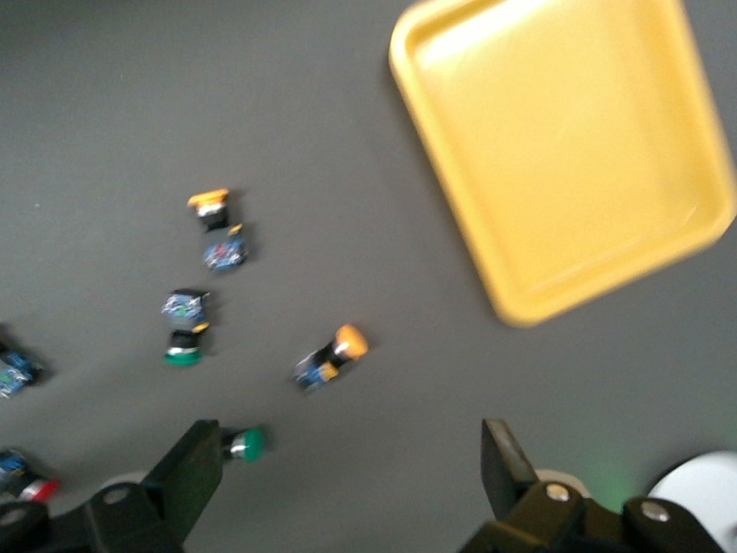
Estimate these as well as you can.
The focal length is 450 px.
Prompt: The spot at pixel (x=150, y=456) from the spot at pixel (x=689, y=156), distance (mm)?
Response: Around 702 millimetres, point to point.

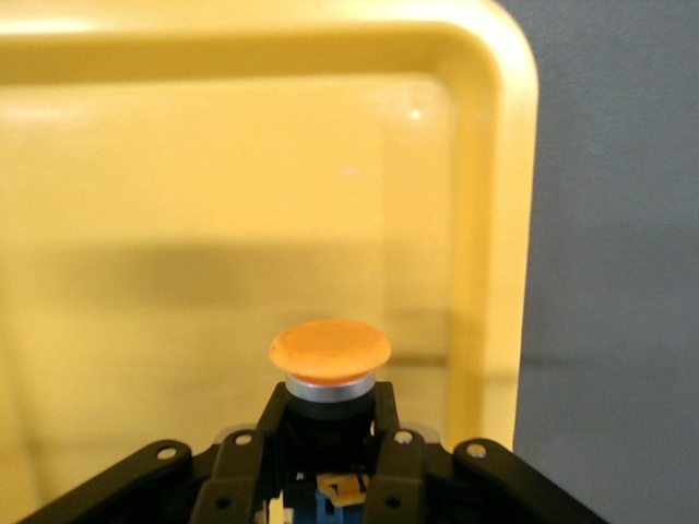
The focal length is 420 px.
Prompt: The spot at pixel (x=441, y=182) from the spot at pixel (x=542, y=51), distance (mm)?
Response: Around 65 millimetres, point to point.

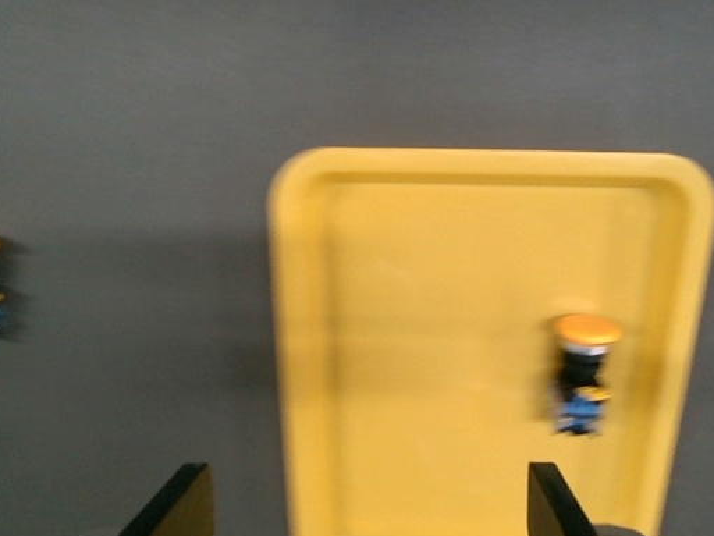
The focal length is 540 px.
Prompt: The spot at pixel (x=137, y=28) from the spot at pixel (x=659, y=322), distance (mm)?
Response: Around 383 millimetres, point to point.

